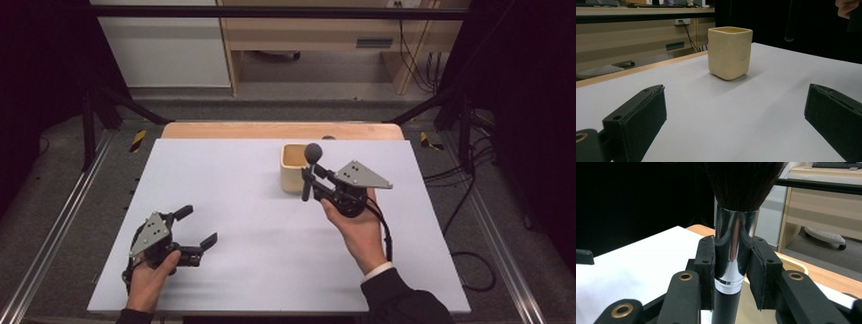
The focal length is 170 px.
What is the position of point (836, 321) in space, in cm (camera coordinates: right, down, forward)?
(3.3, 2.2, 4.9)

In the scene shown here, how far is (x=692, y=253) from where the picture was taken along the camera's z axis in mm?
479

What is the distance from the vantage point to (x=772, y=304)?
0.081 metres

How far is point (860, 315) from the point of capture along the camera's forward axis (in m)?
0.055

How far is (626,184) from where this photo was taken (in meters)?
1.233

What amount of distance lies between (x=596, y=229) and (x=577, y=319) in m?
1.099

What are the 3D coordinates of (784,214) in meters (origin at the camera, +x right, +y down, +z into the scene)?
(0.551, -0.237, 1.423)

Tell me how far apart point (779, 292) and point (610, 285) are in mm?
395

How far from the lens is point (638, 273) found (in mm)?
400

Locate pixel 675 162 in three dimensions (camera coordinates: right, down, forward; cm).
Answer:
(-37.8, -69.8, 144.3)

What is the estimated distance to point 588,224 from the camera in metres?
1.131

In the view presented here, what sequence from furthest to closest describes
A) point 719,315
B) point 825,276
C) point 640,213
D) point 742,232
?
point 640,213
point 825,276
point 719,315
point 742,232

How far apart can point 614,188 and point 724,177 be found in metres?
1.389

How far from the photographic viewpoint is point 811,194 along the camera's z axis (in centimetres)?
124.5

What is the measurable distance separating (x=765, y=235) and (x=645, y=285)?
139.8cm

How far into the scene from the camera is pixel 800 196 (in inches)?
51.29

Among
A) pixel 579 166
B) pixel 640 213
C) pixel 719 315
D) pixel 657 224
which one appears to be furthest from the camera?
pixel 657 224

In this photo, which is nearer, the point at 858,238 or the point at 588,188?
the point at 588,188

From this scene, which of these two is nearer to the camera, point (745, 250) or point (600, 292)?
point (745, 250)

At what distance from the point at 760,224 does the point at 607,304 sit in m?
1.441

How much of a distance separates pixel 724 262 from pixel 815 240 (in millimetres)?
2024

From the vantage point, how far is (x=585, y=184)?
105.7cm

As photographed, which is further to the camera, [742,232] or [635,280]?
[635,280]
